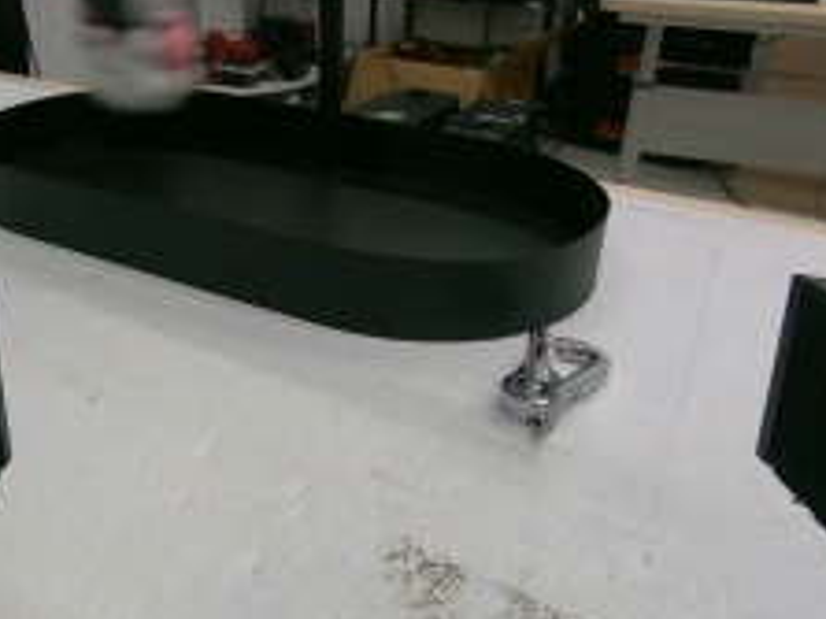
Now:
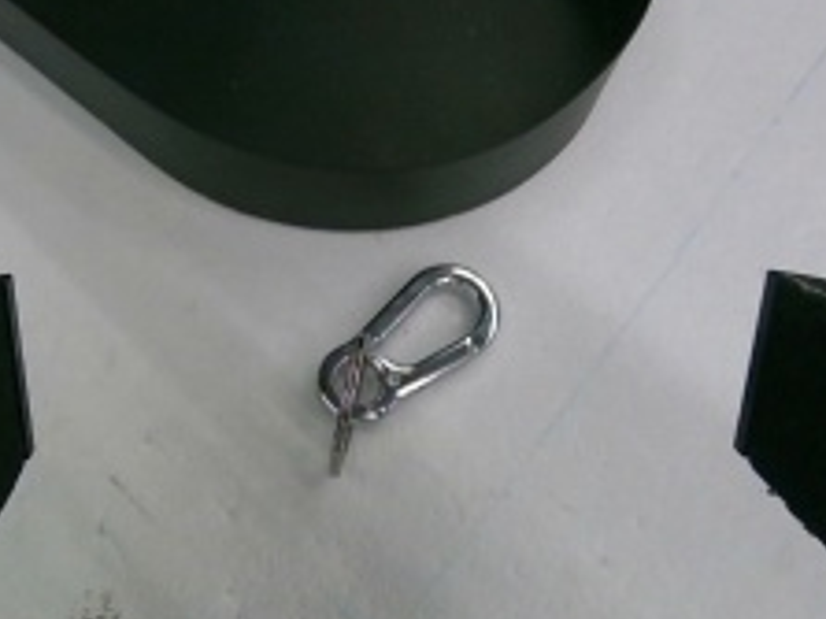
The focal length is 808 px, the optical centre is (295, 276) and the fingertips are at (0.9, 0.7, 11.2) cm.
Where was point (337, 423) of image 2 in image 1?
[528, 421]
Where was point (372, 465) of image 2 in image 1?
[566, 444]
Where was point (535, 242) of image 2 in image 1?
[601, 336]
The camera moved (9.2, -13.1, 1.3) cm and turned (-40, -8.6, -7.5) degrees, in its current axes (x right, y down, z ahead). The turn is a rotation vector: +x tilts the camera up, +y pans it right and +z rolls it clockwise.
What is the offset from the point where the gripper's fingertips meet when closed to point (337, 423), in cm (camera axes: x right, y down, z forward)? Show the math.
Match in image 1: (528, 421)
Lens distortion: small
With the camera's turn undone = (528, 421) rotated by (40, 8.6, 7.5) degrees = (726, -148)
Shift in y = -148 - 423 = -571 px
Pixels from centre = -148 - 276 = -424 px
Depth = (focal length × move down - pixels from centre × move ahead) / shift = (808 × (-13.1) - (-424) × 1.3) / (-571) = (-10584.8 - (-551.2)) / (-571) = -10033.6 / (-571) = 17.6 cm
Right of the camera = (x - centre x) × depth / focal length = (337 - 295) × 17.6 / 808 = 0.9 cm
Down from the camera = (y - centre y) × depth / focal length = (423 - 276) × 17.6 / 808 = 3.2 cm
From the fingertips = (right, down, depth) - fingertips = (0.9, 3.2, 17.6) - (0.9, 0.7, 11.2) = (0.0, 2.5, 6.4) cm
Would closing now pinch that exact spot? no
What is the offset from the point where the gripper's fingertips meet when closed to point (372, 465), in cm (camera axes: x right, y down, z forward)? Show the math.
Match in image 1: (566, 444)
Lens distortion: small
With the camera's turn undone = (566, 444) rotated by (40, 8.6, 7.5) degrees = (761, -114)
Shift in y = -114 - 465 = -579 px
Pixels from centre = -114 - 276 = -390 px
Depth = (focal length × move down - pixels from centre × move ahead) / shift = (808 × (-13.1) - (-390) × 1.3) / (-579) = (-10584.8 - (-507)) / (-579) = -10077.8 / (-579) = 17.4 cm
Right of the camera = (x - centre x) × depth / focal length = (372 - 295) × 17.4 / 808 = 1.7 cm
Down from the camera = (y - centre y) × depth / focal length = (465 - 276) × 17.4 / 808 = 4.1 cm
From the fingertips = (right, down, depth) - fingertips = (1.7, 4.1, 17.4) - (0.9, 0.7, 11.2) = (0.8, 3.4, 6.2) cm
Would closing now pinch that exact spot? no
